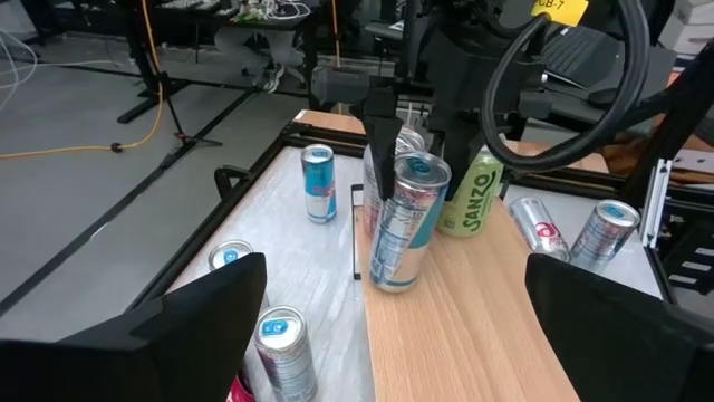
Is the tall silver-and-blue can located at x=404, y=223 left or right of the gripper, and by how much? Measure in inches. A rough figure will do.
1 in right
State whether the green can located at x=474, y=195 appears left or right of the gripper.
right
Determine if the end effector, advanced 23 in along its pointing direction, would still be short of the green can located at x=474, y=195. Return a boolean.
false
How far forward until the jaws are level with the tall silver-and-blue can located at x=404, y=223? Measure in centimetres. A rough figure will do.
19 cm
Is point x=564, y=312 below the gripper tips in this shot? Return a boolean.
true
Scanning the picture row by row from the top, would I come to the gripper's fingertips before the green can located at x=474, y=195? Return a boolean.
false
